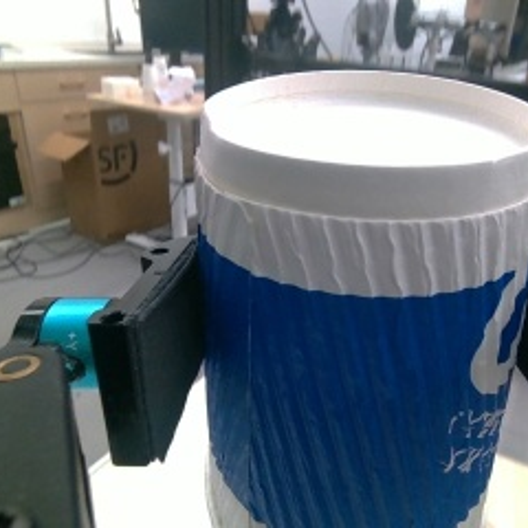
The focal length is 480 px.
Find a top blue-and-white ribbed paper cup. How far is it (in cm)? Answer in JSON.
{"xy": [372, 181], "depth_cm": 6.2}
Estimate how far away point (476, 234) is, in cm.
6.6
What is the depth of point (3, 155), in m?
2.210
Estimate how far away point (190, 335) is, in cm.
8.8
